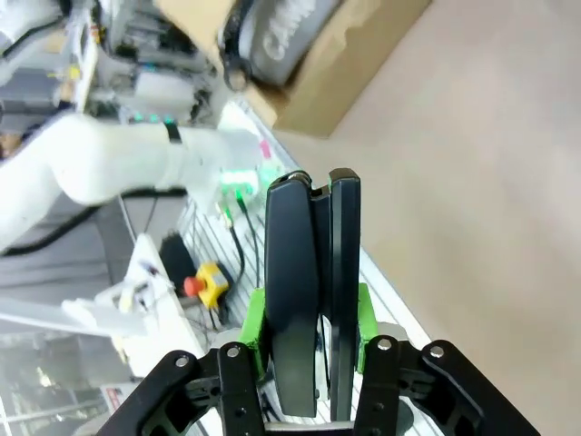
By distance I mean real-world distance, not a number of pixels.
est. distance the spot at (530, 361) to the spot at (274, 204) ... 29.3 cm.
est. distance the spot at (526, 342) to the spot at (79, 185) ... 55.8 cm.
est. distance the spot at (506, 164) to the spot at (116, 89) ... 221.1 cm.
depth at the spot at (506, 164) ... 24.8 cm.
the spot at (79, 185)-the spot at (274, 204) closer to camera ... The spot at (274, 204).
